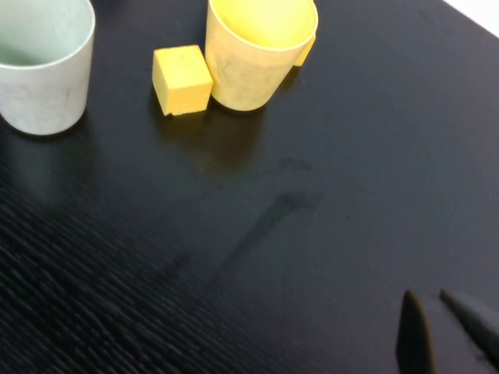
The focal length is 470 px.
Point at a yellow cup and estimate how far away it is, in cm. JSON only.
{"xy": [257, 47], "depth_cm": 32.5}
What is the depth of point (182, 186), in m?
0.353
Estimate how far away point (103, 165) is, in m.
0.344
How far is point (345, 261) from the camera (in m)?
0.360
